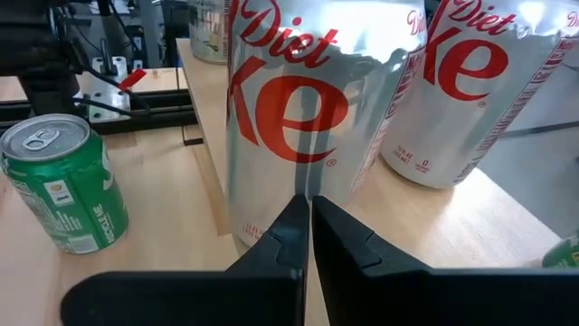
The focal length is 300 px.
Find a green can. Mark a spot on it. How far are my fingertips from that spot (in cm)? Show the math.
Where the fingertips would meet: at (316, 210), depth ~ 10.9 cm
Green can: at (63, 181), depth ~ 21.2 cm
Forward = object depth - fingertip depth = 21.2 - 10.9 = 10.3 cm
Right of the fingertips ~ -17.4 cm
Down from the fingertips ~ -0.3 cm
Straight-line distance = sqrt(forward**2 + right**2 + down**2) = sqrt(10.3**2 + (-17.4)**2 + (-0.3)**2) = 20.2 cm
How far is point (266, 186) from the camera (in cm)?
11.1
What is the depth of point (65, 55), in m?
0.331
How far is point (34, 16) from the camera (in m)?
0.297
